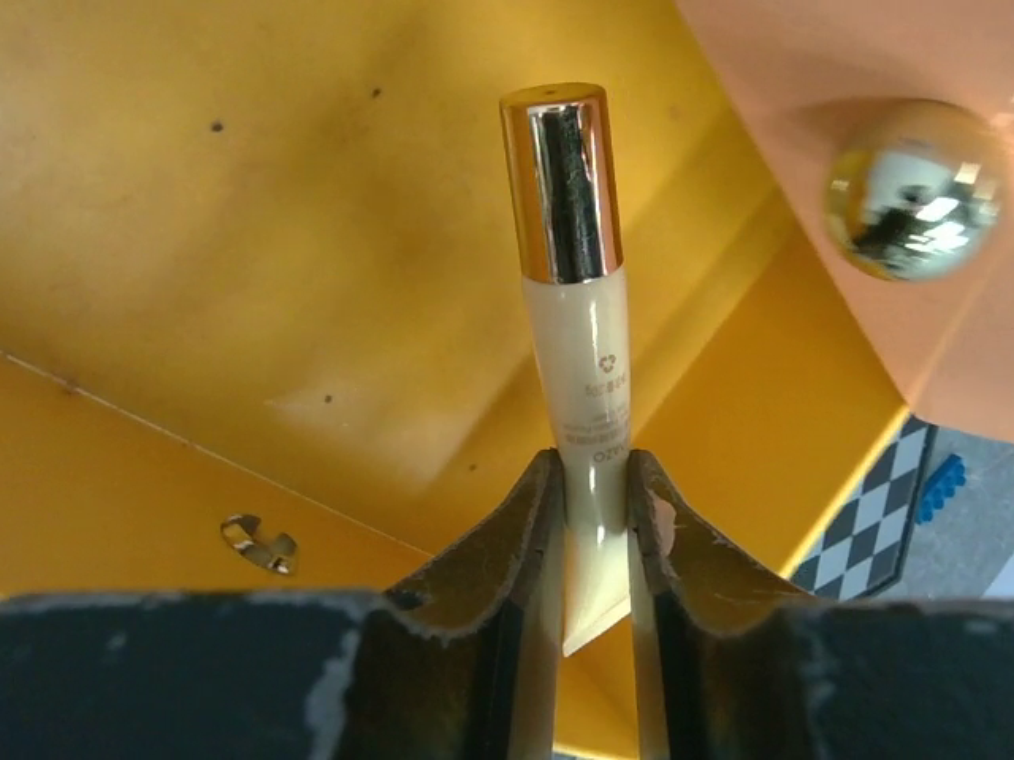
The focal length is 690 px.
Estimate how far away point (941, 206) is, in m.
0.084
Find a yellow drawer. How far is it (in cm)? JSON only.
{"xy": [159, 238], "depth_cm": 13.6}
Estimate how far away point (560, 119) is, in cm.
9.5
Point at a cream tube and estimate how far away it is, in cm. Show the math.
Location: (574, 317)
Edges: (538, 371), (630, 361)
Size in the image = sqrt((630 - 538)^2 + (371 - 361)^2) = 93 px
Real size ≈ 1.6 cm
Depth = focal length * real size / size in the image = 690 * 1.6 / 93 = 11.9 cm
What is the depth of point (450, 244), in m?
0.172
